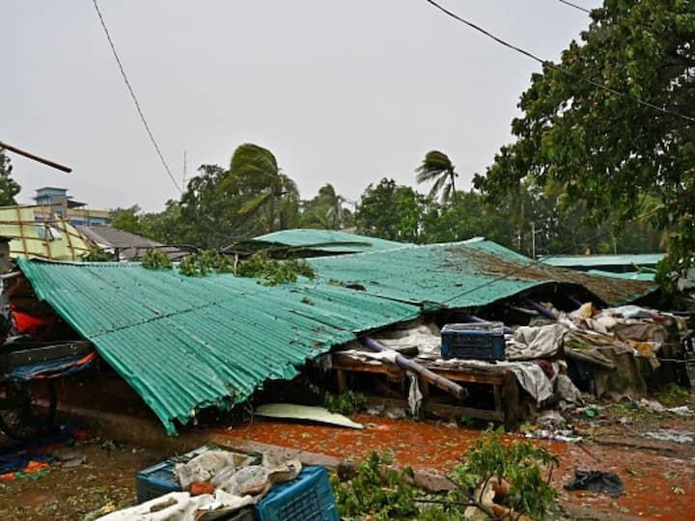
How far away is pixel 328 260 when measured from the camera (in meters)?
13.2

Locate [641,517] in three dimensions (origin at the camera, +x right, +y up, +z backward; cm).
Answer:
(210, -184, -392)

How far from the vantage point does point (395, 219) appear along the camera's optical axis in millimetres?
29984

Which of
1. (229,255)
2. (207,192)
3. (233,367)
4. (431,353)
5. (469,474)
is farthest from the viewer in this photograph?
(207,192)

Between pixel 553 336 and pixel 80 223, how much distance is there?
55102mm

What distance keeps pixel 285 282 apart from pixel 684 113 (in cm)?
671

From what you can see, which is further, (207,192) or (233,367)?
(207,192)

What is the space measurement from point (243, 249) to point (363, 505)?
39.5 ft

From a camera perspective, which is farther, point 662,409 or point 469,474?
point 662,409

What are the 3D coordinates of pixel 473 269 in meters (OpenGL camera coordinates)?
(3.26, -0.24, -14.19)

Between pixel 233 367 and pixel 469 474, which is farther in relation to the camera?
pixel 233 367

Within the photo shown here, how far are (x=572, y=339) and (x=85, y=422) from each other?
7.34 m

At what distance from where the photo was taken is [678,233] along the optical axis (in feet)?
24.5

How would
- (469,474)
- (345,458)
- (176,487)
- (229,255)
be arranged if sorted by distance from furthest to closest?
(229,255), (345,458), (469,474), (176,487)

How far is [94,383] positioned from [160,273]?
6.67 ft

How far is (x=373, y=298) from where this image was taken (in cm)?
970

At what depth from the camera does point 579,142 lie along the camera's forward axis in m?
6.99

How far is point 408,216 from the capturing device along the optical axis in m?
29.2

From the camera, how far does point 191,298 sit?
26.6 feet

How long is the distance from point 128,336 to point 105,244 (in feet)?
61.0

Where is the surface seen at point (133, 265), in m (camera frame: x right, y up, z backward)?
(-3.55, -0.09, -9.11)

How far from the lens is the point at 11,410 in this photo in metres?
6.70

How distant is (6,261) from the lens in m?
6.75
